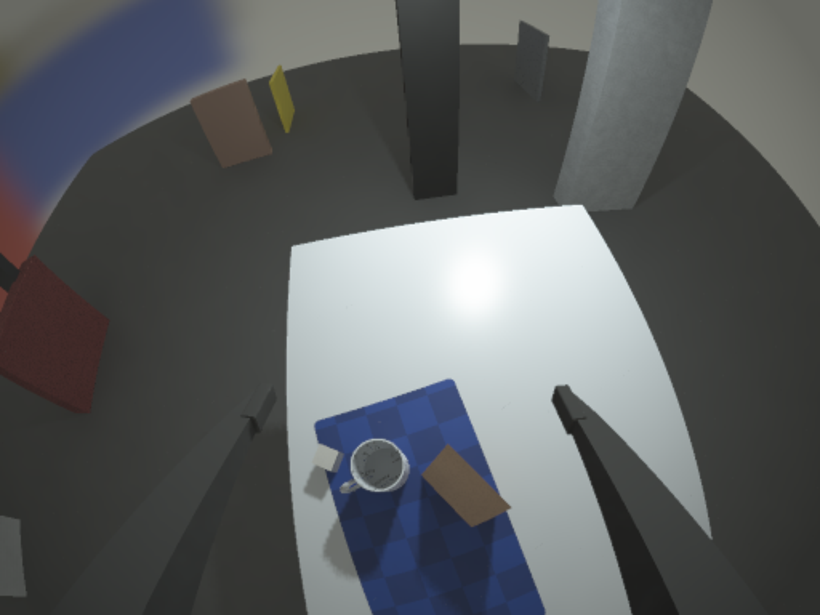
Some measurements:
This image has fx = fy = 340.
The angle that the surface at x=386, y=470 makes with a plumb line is 90 deg.
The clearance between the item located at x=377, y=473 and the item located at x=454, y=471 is 2cm.
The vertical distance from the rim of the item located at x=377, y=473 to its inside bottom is 8cm.
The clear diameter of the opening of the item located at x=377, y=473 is 7cm.
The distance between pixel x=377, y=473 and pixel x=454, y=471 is 14cm.
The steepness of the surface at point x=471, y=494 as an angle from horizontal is 67 deg.
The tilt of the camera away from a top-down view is 31 deg.
